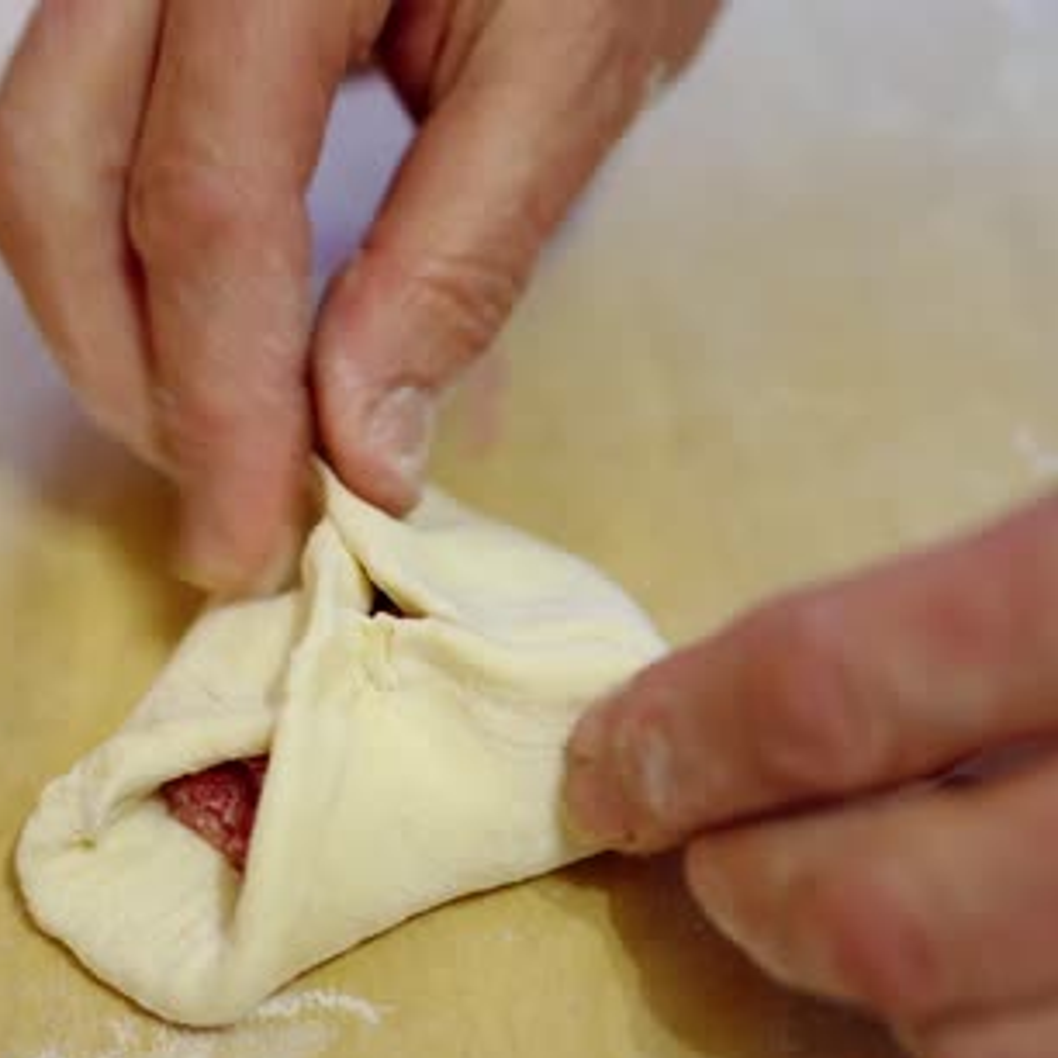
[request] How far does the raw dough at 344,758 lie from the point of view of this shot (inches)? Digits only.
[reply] 9.1
